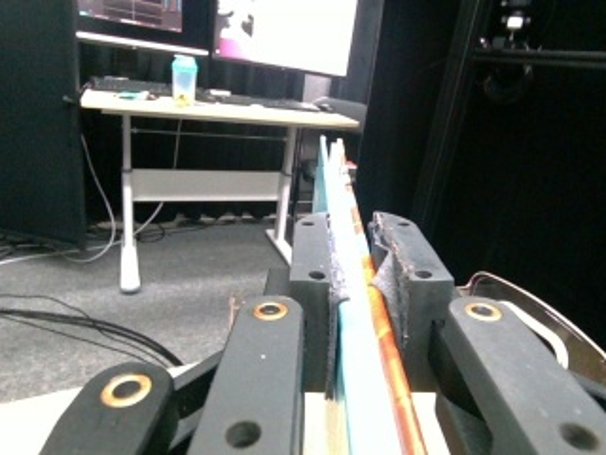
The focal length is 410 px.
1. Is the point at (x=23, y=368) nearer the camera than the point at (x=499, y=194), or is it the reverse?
point at (x=23, y=368)
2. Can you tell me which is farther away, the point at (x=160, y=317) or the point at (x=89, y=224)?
point at (x=89, y=224)
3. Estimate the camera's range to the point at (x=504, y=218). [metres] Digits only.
1.4
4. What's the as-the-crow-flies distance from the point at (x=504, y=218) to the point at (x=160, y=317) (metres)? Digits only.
1.3
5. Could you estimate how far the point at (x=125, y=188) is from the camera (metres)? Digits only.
1.8
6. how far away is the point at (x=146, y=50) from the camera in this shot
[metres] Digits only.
1.8
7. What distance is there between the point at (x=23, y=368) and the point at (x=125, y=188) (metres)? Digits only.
0.8
